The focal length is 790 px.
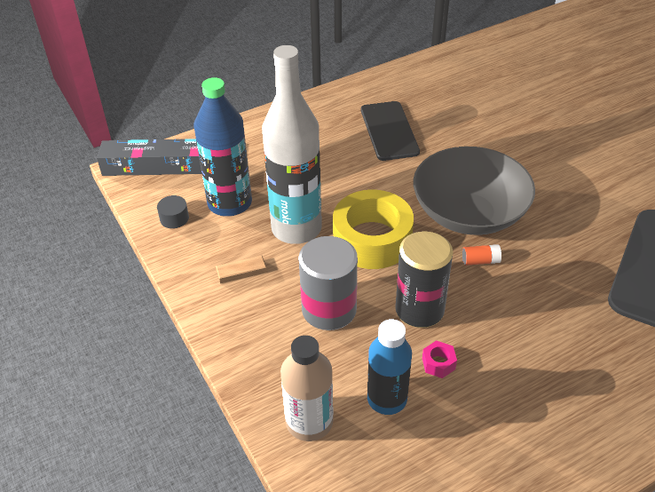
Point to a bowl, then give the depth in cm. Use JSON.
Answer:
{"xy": [473, 189], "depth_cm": 122.1}

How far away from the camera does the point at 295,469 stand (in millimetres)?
905

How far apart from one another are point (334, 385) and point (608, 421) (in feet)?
1.087

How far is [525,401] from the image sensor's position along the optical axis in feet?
3.157

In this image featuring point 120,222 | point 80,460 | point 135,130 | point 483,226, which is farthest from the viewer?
point 135,130

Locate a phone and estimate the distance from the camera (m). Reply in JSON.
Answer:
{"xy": [390, 130], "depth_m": 1.321}

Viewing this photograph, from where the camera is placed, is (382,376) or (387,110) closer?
(382,376)

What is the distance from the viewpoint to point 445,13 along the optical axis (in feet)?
8.999

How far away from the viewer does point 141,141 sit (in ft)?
4.147

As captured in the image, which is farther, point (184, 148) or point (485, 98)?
point (485, 98)

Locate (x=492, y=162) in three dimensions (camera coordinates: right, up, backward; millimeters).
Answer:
(254, 128, -1215)

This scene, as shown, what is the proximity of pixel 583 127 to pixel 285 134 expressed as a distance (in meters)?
0.586

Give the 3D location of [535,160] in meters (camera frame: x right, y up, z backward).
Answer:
(0.338, 0.139, -1.276)

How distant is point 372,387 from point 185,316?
0.944ft

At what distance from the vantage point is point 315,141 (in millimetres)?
1041

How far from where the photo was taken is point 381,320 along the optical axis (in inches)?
41.46

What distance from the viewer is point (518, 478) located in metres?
0.893

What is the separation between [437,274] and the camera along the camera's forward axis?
0.965 m

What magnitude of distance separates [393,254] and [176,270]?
0.310 meters

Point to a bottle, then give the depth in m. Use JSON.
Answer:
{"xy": [389, 369], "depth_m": 0.884}
